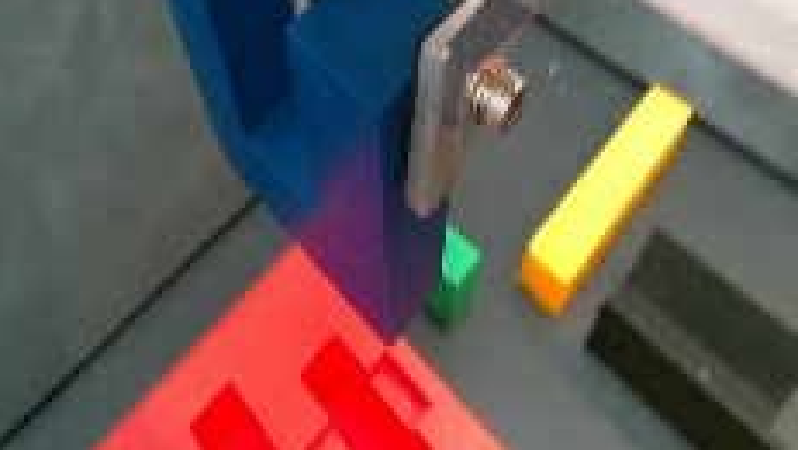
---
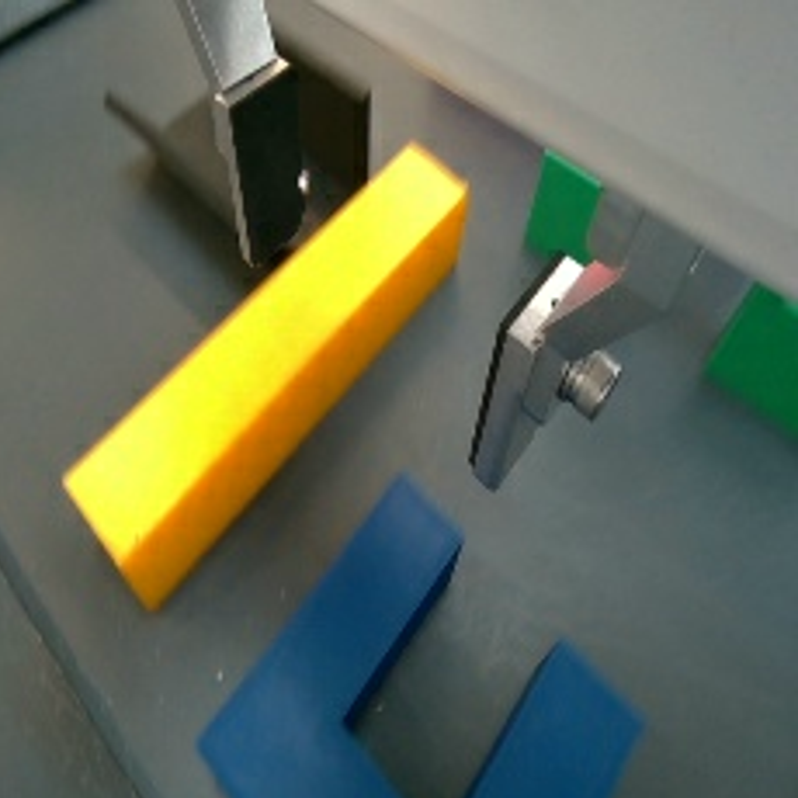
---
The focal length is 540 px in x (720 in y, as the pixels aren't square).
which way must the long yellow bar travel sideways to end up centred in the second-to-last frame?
left
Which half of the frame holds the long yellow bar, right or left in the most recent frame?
left
